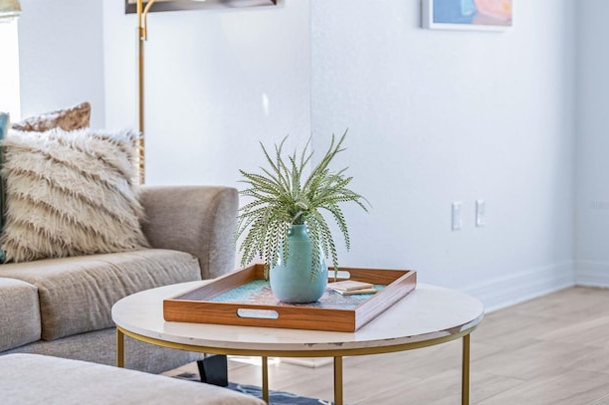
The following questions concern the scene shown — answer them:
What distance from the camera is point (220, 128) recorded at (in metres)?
3.44

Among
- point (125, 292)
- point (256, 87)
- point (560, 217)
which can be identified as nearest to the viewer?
point (125, 292)

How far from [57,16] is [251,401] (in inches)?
109

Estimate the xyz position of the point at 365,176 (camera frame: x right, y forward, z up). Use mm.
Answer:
(229, 3423, 97)

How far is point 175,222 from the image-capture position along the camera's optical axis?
9.77 feet

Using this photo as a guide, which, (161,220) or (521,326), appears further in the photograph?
(521,326)

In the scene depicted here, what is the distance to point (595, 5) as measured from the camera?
4.60 m

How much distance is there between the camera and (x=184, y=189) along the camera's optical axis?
302 cm

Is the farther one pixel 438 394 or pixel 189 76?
pixel 189 76

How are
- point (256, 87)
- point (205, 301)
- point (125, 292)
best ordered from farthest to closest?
point (256, 87) → point (125, 292) → point (205, 301)

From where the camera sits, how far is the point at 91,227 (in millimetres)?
2855

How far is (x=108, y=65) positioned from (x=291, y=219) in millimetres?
2128

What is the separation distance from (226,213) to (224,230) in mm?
55

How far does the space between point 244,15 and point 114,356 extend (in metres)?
1.38

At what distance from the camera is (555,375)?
303cm

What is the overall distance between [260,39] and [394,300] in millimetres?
1562

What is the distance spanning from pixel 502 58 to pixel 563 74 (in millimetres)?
627

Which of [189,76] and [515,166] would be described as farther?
[515,166]

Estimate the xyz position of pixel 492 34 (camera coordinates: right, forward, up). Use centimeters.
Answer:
(83, 407, 75)

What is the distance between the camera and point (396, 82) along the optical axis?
356 centimetres

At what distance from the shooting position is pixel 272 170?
10.9 feet

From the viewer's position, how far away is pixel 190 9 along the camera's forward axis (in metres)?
3.49

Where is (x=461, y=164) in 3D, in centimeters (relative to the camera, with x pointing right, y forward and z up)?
(67, 392, 16)
